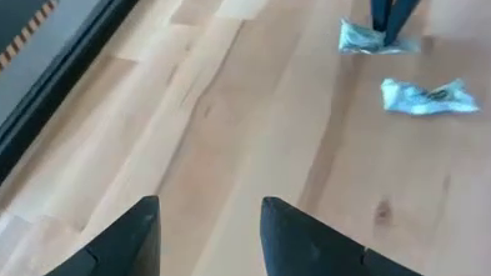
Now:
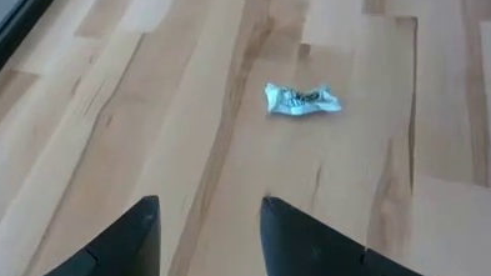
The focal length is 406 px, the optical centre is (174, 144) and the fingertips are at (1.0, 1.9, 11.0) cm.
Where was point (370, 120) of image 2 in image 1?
out of view
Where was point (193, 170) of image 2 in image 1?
[298, 167]
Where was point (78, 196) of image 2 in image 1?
[175, 185]
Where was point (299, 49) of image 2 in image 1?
[422, 42]
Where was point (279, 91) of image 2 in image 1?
[399, 88]
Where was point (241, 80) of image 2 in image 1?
[354, 74]
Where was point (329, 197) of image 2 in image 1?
[460, 209]
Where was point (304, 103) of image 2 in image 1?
[430, 101]
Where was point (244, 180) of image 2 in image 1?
[356, 182]
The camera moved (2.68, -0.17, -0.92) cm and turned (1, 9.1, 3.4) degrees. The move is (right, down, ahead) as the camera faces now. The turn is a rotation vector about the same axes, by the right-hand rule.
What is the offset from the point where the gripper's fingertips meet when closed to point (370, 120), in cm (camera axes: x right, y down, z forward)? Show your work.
Match in image 1: out of view, so can't triangulate
Estimated depth ~ 28.3 cm
Right of the camera = (x - centre x) * depth / focal length = (370 - 174) * 28.3 / 406 = 13.7 cm
Down from the camera = (y - centre y) * depth / focal length = (120 - 144) * 28.3 / 406 = -1.7 cm
From the fingertips = (right, down, depth) - fingertips = (13.7, -1.7, 28.3) - (1.0, 1.9, 11.0) = (12.7, -3.6, 17.3) cm
Would closing now pinch that exact spot? no
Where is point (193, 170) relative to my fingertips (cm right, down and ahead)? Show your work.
Match in image 1: (298, 167)
Lens distortion: small
Corrected for the turn = (298, 167) rotated by (-1, -9.1, -3.4) degrees = (232, 168)
Shift in x = 232 - 193 = 39 px
Pixels from centre = 232 - 174 = 58 px
Depth = (focal length * move right - pixels from centre * move ahead) / shift = (406 * 2.68 - 58 * (-0.92)) / 39 = (1088.08 - (-53.36)) / 39 = 1141.44 / 39 = 29.3 cm
Right of the camera = (x - centre x) * depth / focal length = (193 - 174) * 29.3 / 406 = 1.4 cm
Down from the camera = (y - centre y) * depth / focal length = (170 - 144) * 29.3 / 406 = 1.9 cm
From the fingertips = (right, down, depth) - fingertips = (1.4, 1.9, 29.3) - (1.0, 1.9, 11.0) = (0.4, 0.0, 18.3) cm
Would closing now pinch that exact spot? no
